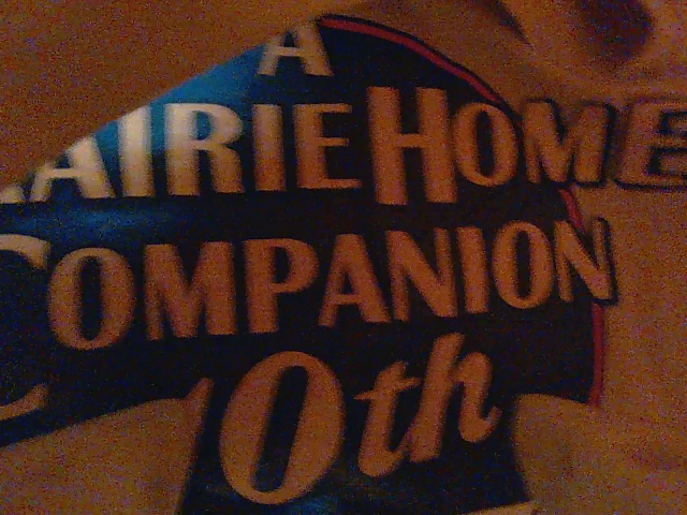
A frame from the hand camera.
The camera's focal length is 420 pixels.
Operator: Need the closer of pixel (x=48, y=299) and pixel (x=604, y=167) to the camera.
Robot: pixel (x=48, y=299)
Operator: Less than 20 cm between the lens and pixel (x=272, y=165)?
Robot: Yep
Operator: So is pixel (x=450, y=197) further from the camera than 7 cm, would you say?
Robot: Yep
